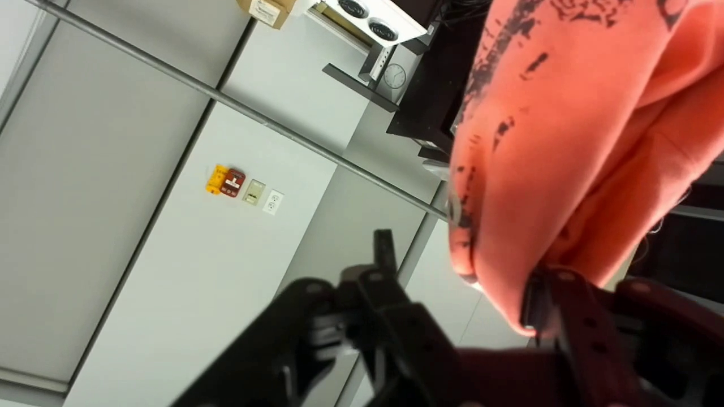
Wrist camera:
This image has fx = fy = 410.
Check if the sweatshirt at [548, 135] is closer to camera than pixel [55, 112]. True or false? true
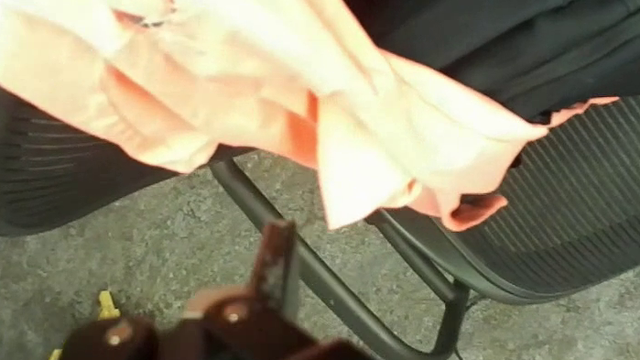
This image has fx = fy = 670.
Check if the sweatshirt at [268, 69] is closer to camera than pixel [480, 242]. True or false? true
